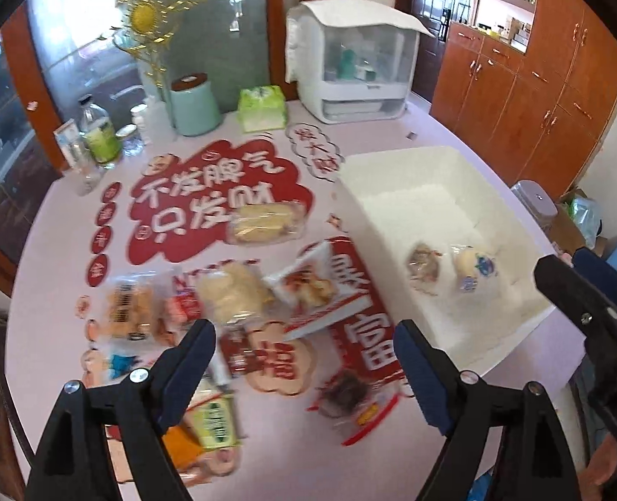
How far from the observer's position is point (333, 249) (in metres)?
0.361

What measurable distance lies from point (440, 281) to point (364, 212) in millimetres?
156

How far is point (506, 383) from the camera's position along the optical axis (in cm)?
24.6

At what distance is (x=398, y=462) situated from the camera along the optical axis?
0.206 metres

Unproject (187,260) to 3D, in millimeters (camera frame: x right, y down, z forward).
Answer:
(-172, 14, 344)

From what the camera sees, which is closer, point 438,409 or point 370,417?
point 438,409

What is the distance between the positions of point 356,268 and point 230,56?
1.961 feet

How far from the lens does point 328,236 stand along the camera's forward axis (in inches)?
14.74

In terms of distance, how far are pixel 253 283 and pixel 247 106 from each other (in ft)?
1.328

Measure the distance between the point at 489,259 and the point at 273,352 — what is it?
313mm

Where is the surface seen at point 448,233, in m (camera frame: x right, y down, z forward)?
(0.225, -0.027, 0.380)

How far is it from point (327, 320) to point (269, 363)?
8.5cm

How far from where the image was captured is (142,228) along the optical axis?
0.376 metres

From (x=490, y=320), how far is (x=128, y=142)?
0.804 meters

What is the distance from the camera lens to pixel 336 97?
48.1cm

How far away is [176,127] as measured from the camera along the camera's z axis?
1.688ft

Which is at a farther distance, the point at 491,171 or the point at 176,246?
the point at 491,171

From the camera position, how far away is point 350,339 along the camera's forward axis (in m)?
0.290

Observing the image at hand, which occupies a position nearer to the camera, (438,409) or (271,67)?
(438,409)

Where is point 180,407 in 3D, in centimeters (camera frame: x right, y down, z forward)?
(-4.3, 5.3, 6.9)

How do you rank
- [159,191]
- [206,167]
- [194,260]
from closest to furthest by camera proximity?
[194,260] → [159,191] → [206,167]

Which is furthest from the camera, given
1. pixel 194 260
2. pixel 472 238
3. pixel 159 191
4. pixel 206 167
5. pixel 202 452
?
pixel 206 167

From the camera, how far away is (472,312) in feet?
1.005
